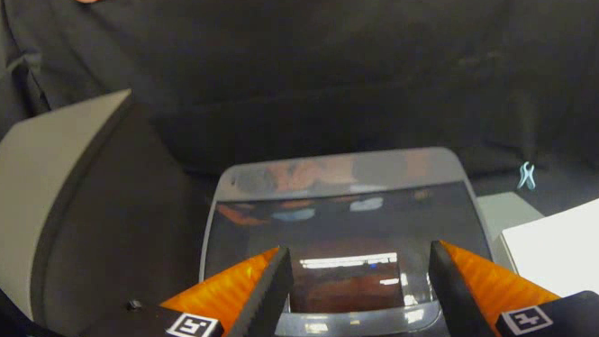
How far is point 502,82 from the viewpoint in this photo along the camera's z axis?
26.57 inches

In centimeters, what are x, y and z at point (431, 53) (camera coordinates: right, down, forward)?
(32.9, -33.2, 62.5)

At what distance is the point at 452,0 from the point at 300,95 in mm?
480

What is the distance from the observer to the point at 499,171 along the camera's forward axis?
3.273 feet

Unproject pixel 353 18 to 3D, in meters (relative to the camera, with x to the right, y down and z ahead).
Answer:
(0.110, -0.387, 0.565)

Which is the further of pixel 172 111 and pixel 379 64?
pixel 172 111

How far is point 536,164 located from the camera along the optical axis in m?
0.930

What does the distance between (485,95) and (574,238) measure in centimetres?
58.6

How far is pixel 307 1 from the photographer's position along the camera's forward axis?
1.757 ft

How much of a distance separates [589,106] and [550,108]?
16.3 cm

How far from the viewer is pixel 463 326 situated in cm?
8.3

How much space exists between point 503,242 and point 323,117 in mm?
585

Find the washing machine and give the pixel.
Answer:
[350,251]

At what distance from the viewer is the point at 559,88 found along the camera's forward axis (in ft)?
2.135

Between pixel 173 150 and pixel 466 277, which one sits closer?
pixel 466 277

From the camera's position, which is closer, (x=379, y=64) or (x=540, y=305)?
(x=540, y=305)

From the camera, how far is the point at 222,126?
826mm

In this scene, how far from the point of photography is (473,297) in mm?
87
